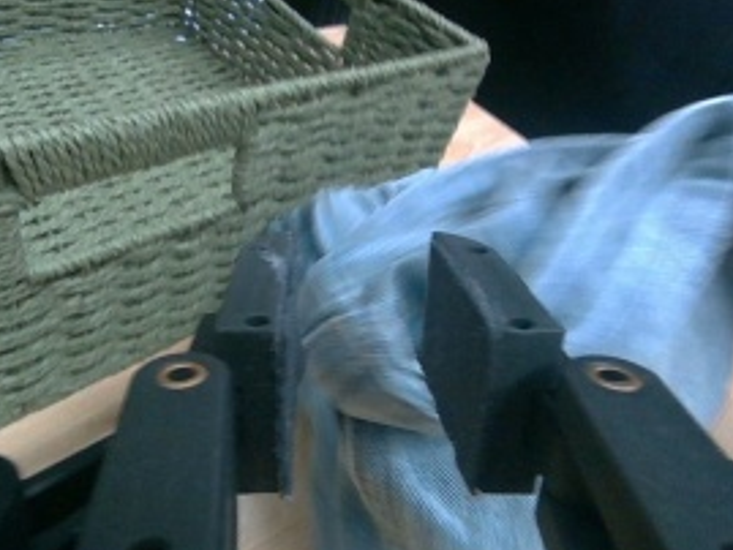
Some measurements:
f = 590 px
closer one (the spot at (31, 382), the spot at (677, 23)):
the spot at (31, 382)
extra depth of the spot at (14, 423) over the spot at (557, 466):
0.134m
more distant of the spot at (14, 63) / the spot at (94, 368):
the spot at (14, 63)
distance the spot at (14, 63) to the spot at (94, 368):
0.239m
